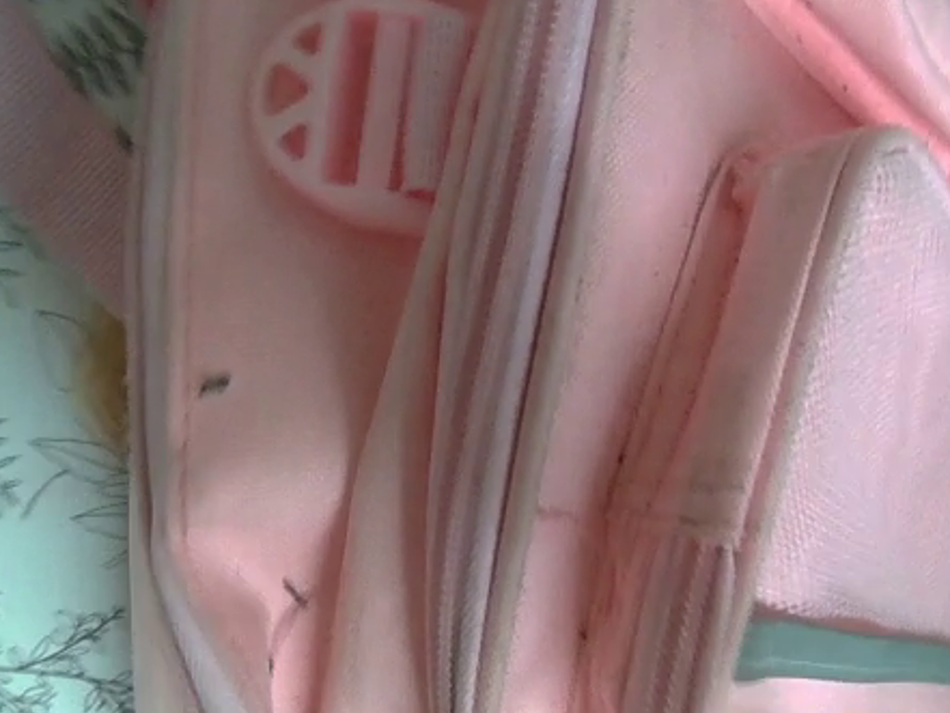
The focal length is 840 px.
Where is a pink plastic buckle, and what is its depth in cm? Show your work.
Pixel: (356, 87)
Endpoints: (252, 80), (450, 126)
Apparent span = sqrt((450 - 252)^2 + (126 - 80)^2) = 203 px
True span: about 2.9 cm
Distance = focal length * true span / apparent span = 840 * 2.9 / 203 = 12.0 cm
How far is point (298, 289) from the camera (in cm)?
12.4
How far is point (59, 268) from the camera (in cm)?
16.0
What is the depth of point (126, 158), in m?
0.162
